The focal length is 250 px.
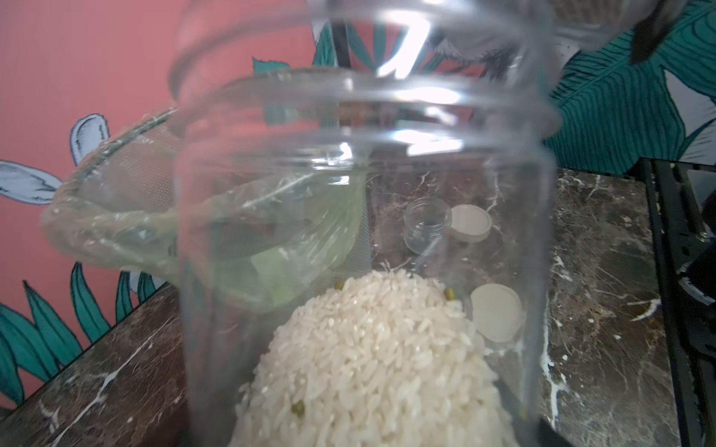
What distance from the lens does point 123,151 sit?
0.26 metres

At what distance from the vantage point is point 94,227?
0.14 m

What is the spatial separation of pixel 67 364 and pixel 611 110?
1089 mm

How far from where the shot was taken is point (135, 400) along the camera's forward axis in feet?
1.15

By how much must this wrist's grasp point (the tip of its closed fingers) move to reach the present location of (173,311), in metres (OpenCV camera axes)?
(-0.320, 0.109, 0.355)

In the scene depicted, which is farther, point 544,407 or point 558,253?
point 558,253

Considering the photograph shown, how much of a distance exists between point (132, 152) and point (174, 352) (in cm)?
29.6

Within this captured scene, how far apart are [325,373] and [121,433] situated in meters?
0.45

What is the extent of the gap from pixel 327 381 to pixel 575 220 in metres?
0.56

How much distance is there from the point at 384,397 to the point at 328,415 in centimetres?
1.5

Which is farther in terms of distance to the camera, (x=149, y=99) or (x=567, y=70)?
(x=567, y=70)

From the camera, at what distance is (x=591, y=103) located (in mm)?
519

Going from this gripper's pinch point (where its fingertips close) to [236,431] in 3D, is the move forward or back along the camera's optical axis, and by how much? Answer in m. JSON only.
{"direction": "back", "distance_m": 0.048}

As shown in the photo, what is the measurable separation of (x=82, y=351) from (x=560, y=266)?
0.82 metres

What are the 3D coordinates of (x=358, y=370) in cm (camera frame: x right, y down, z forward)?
(0.2, 4.1, 7.1)

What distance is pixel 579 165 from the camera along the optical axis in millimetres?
593

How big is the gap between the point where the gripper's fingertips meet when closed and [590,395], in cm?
35.2

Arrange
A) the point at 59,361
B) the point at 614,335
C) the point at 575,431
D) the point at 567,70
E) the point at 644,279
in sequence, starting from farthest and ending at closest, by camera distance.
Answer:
the point at 567,70, the point at 59,361, the point at 644,279, the point at 614,335, the point at 575,431

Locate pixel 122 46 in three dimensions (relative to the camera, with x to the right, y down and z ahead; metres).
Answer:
(-0.364, -0.255, 0.398)

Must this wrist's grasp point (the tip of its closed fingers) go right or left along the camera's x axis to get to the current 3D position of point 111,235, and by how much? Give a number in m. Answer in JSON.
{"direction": "left", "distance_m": 0.134}

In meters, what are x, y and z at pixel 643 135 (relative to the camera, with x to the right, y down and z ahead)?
(0.589, -0.153, 0.504)

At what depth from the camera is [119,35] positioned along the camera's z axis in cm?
39.2

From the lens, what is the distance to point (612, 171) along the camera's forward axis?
56.4 centimetres

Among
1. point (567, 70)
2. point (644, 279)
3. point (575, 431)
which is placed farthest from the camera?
point (567, 70)

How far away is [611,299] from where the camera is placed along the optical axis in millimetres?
345

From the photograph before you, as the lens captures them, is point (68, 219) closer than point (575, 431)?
Yes

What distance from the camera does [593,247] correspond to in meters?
0.41
